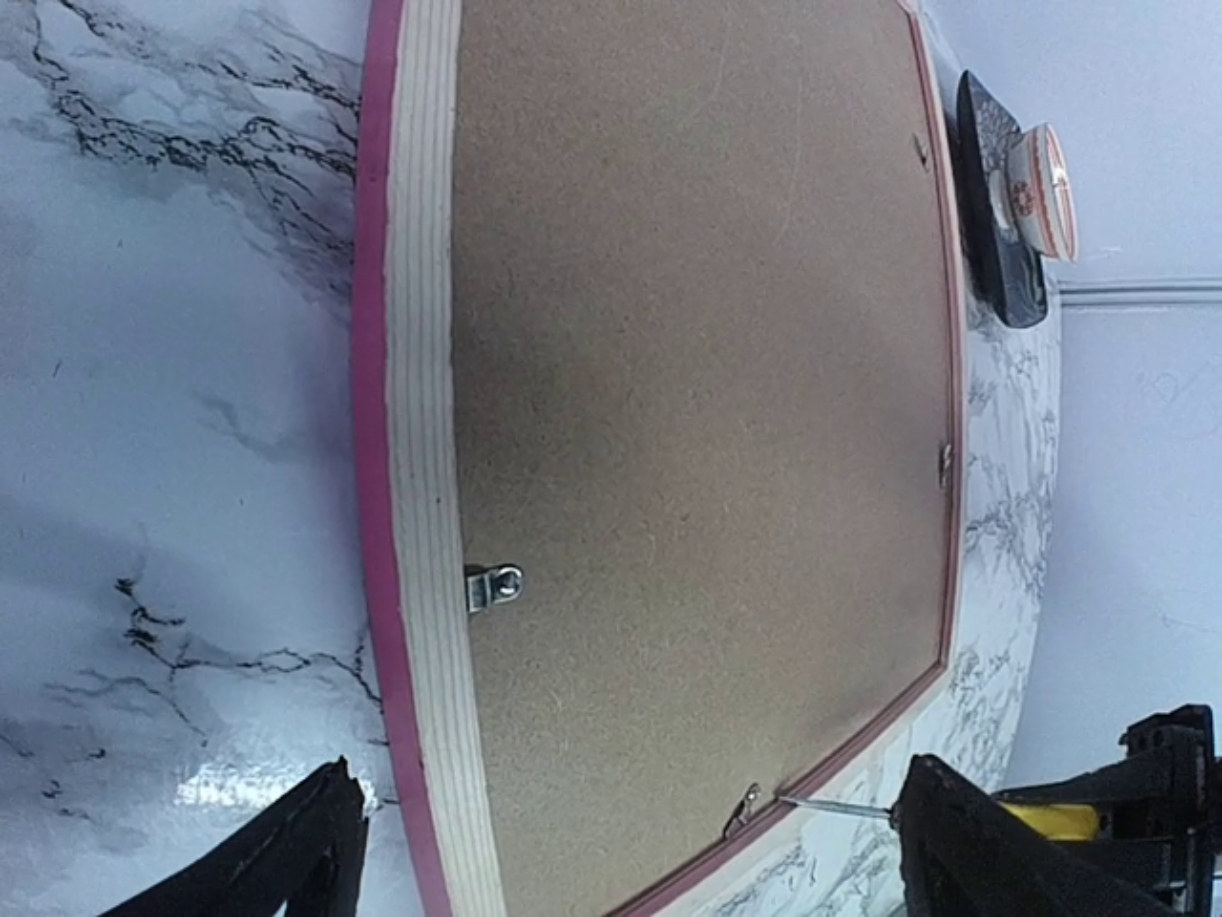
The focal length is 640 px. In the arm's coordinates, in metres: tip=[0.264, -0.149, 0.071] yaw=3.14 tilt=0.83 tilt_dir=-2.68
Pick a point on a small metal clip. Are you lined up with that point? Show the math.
Small metal clip: pixel (489, 583)
Spot straight below the gripper: (474, 712)
Offset right in the image ≈ 0.010 m
Offset up in the image ≈ 0.025 m
Image right, in the arm's axes = (cos(yaw), sin(yaw)) = (cos(3.14), sin(3.14)) = (-1.000, 0.002)
Image up, in the arm's axes = (-sin(yaw), cos(yaw)) = (-0.002, -1.000)
Move = offset right * image right + offset up * image up = 0.010 * (-1.000, 0.002) + 0.025 * (-0.002, -1.000) = (-0.010, -0.025) m
Target = tip + move = (0.264, -0.149) + (-0.010, -0.025) = (0.254, -0.174) m
Distance to move = sqrt((-0.010)^2 + (-0.025)^2) = 0.027 m
Lined up (within 0.02 m)? 0.027 >= 0.02, so no
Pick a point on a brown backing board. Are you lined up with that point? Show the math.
Brown backing board: pixel (701, 316)
Spot straight below the gripper: (474, 712)
Offset right in the image ≈ 0.083 m
Offset up in the image ≈ 0.088 m
Image right, in the arm's axes = (cos(yaw), sin(yaw)) = (cos(3.14), sin(3.14)) = (-1.000, 0.002)
Image up, in the arm's axes = (-sin(yaw), cos(yaw)) = (-0.002, -1.000)
Move = offset right * image right + offset up * image up = 0.083 * (-1.000, 0.002) + 0.088 * (-0.002, -1.000) = (-0.083, -0.088) m
Target = tip + move = (0.264, -0.149) + (-0.083, -0.088) = (0.181, -0.237) m
Distance to move = sqrt((-0.083)^2 + (-0.088)^2) = 0.121 m
Lined up (within 0.02 m)? 0.121 >= 0.02, so no
